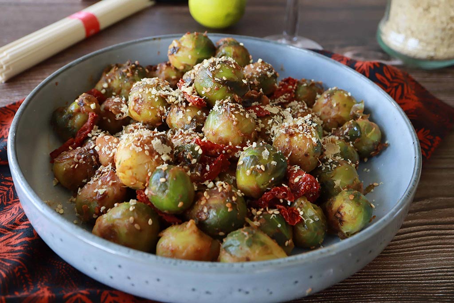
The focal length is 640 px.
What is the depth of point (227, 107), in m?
0.39
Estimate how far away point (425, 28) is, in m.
0.57
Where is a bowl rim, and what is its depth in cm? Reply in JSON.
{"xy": [207, 265], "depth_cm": 32.2}
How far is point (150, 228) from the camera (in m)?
0.36
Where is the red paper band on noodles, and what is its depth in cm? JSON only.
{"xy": [88, 21], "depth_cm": 60.6}
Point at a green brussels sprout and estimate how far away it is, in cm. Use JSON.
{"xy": [130, 226], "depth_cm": 35.6}
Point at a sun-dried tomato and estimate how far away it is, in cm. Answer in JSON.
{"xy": [77, 137], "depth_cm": 42.5}
